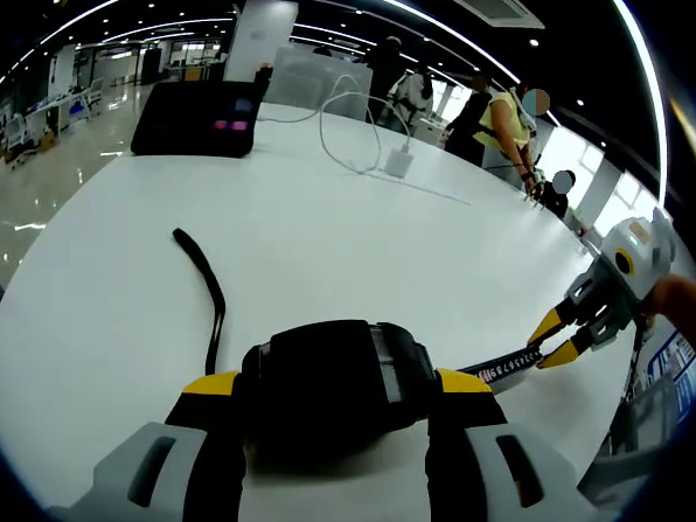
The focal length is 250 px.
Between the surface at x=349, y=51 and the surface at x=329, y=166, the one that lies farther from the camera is the surface at x=349, y=51.
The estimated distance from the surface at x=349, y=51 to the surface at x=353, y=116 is 433.8 cm.
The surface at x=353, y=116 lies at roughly 102.9 cm from the camera.
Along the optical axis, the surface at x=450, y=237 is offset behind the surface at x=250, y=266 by 16.0 cm.
